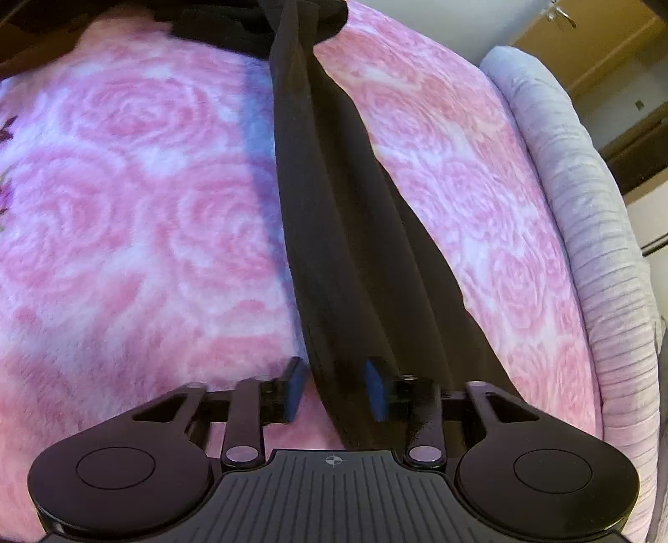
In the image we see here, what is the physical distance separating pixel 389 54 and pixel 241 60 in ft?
0.869

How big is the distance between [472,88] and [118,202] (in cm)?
61.8

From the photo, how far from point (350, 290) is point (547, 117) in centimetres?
57.5

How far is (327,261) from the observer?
15.8 cm

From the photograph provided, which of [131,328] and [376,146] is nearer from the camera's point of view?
[131,328]

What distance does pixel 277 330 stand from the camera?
0.164 meters

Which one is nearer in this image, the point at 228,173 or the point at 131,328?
the point at 131,328

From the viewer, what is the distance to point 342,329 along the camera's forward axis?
0.152 metres

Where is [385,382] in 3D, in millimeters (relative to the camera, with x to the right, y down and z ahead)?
(18, 31, 99)

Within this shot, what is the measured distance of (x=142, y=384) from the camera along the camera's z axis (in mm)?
123

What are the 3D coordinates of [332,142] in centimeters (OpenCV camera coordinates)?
(0.1, -10.4, 20.5)

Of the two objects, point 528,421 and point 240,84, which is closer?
point 528,421

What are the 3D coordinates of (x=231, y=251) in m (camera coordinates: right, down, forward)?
(-0.056, -0.021, 0.170)

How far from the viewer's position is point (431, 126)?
1.103 ft

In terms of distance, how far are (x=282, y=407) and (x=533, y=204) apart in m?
0.490

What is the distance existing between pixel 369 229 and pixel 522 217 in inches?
11.95

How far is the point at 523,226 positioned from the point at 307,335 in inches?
14.05

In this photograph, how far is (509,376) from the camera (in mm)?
246

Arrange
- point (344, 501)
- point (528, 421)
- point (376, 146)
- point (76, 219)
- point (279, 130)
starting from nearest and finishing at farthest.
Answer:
point (344, 501) → point (528, 421) → point (76, 219) → point (279, 130) → point (376, 146)

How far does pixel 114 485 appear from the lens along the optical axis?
0.128 ft

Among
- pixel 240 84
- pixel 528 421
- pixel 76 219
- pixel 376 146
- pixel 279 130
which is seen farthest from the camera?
pixel 376 146

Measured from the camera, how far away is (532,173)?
0.453 meters

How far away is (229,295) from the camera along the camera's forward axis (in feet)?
0.528
